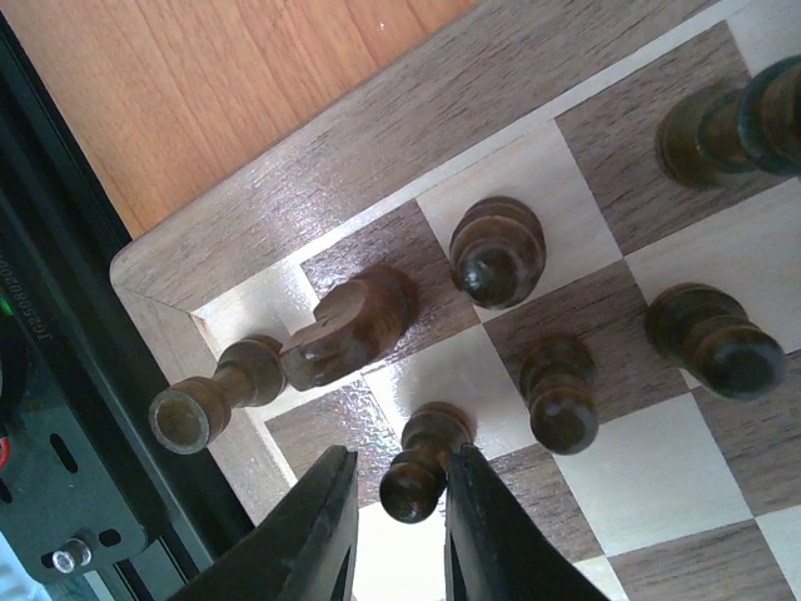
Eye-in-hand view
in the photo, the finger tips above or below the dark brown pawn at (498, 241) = Below.
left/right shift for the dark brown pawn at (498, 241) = 1 cm right.
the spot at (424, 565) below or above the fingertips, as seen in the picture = Below.
